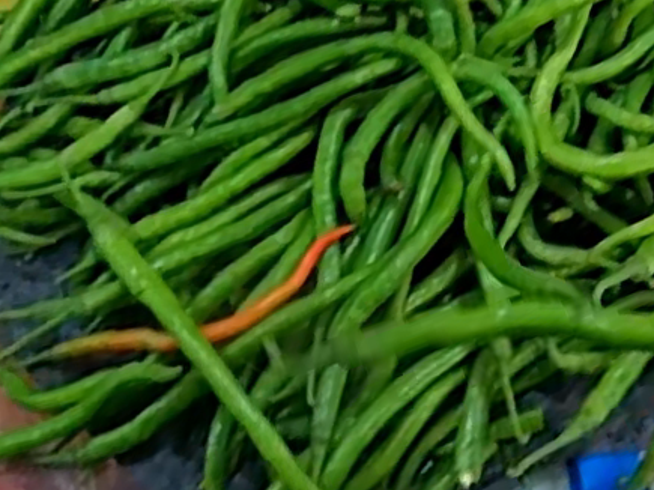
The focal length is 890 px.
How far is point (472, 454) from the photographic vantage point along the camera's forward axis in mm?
532

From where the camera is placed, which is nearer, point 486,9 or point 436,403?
point 436,403

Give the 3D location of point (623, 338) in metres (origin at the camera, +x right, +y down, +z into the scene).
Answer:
(0.120, 0.038, 0.354)

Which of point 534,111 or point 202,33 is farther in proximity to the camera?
point 202,33

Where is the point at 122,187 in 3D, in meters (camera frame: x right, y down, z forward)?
(-0.141, -0.040, 0.626)

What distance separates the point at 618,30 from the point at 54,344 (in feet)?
1.403

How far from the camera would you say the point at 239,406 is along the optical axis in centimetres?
52.6

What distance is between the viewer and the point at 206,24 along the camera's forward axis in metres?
0.647

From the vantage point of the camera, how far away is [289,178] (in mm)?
618

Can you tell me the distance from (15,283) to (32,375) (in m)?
0.066

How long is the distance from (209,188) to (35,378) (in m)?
0.174

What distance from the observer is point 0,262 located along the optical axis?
643 millimetres

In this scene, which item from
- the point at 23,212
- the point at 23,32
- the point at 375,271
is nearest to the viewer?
the point at 375,271

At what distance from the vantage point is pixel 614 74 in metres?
0.570

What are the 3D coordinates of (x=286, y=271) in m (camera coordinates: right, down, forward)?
(-0.026, 0.017, 0.572)

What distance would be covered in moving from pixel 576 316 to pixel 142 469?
337 mm

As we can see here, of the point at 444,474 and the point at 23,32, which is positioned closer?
the point at 444,474

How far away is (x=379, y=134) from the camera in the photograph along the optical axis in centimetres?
58.7

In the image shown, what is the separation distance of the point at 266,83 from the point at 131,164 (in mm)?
109

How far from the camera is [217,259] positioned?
0.605 metres

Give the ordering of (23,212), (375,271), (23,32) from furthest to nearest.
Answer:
(23,32) → (23,212) → (375,271)

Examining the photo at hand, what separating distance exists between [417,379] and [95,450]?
208mm

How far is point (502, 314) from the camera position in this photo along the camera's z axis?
36.9 cm
